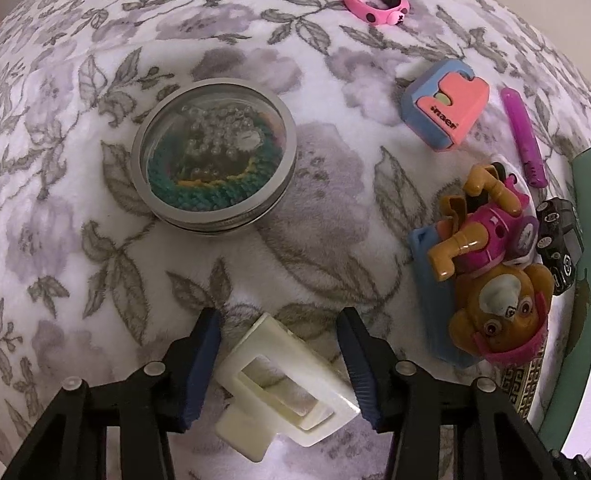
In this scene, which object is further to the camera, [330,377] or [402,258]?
[402,258]

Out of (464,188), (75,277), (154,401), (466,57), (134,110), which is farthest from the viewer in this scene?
(466,57)

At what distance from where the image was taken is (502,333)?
0.08m

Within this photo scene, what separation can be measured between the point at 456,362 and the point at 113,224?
0.18 metres

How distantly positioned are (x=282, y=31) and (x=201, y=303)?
0.18 metres

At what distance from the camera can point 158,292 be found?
0.12 m

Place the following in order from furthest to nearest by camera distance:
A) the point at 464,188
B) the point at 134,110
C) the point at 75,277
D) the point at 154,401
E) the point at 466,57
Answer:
the point at 466,57
the point at 134,110
the point at 75,277
the point at 464,188
the point at 154,401

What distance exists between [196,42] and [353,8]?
0.12 m

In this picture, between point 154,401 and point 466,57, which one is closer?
point 154,401

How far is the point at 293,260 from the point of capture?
0.422 ft

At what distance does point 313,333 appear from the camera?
0.403 feet

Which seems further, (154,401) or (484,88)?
(484,88)

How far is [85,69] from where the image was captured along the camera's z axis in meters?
0.14

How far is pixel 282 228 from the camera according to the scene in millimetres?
131

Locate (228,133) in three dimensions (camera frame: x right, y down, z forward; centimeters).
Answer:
(-2.7, -4.3, 10.8)

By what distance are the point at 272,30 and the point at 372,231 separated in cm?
15.0

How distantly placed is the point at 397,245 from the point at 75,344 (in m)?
0.18

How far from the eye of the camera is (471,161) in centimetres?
14.5

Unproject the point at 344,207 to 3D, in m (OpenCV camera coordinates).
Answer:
(0.023, -0.015, 0.135)

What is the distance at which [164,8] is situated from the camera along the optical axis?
0.534 ft

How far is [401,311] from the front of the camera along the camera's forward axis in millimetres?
127

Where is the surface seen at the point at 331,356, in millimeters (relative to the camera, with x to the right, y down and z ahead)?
(17, 52, 121)
